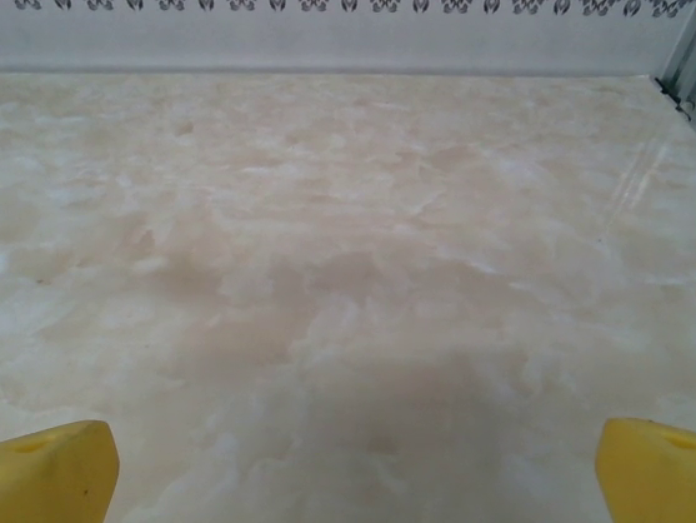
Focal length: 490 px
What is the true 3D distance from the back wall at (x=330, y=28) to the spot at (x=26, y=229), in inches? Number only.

11.1

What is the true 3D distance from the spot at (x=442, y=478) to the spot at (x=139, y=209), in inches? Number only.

8.6

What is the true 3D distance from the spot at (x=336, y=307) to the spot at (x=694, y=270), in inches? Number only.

7.7

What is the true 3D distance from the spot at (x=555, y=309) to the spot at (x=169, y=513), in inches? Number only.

7.5

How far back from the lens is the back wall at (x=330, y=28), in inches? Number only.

16.4

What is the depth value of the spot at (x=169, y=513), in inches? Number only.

6.9

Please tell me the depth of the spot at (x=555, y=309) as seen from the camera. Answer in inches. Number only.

9.5

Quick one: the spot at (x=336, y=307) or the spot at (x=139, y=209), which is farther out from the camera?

spot at (x=139, y=209)

